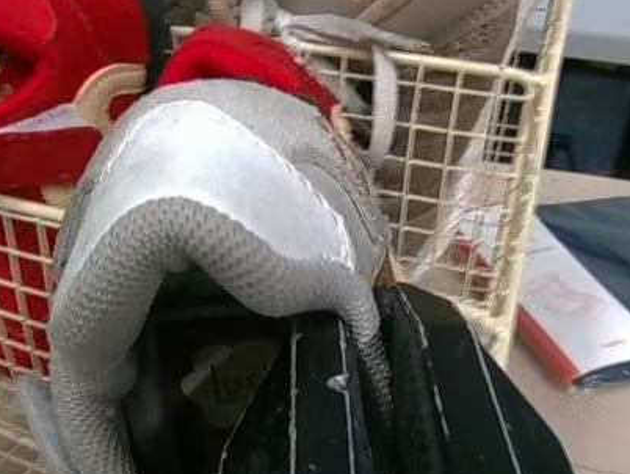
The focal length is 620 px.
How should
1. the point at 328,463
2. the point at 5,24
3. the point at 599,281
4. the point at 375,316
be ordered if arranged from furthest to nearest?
the point at 599,281 → the point at 5,24 → the point at 375,316 → the point at 328,463

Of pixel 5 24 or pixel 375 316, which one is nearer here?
pixel 375 316

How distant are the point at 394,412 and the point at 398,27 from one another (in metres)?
0.149

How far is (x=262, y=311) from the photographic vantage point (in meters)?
0.076

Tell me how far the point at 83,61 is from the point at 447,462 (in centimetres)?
15.1

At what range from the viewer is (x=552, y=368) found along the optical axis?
0.341 metres

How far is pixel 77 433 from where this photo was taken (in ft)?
0.266

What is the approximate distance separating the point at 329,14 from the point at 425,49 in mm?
32

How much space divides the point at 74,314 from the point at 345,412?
34 millimetres

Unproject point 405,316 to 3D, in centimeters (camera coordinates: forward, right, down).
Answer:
(8.1, 1.2, 1.0)

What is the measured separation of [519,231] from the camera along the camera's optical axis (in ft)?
0.582

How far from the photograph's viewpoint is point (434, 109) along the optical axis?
206 millimetres

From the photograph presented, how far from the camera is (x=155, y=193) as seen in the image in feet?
0.227

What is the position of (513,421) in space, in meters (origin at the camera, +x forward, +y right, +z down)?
(0.065, 0.021, 0.020)

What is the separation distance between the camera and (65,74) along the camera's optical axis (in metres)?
0.166

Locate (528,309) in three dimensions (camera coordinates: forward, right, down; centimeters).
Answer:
(36.7, 12.8, 4.4)

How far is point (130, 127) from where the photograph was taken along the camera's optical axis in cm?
9.7

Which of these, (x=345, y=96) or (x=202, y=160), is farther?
(x=345, y=96)

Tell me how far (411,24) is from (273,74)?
0.068 m

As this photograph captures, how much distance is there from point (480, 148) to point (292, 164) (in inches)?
5.66

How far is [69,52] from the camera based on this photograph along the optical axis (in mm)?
165

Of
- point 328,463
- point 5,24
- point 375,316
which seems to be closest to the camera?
point 328,463
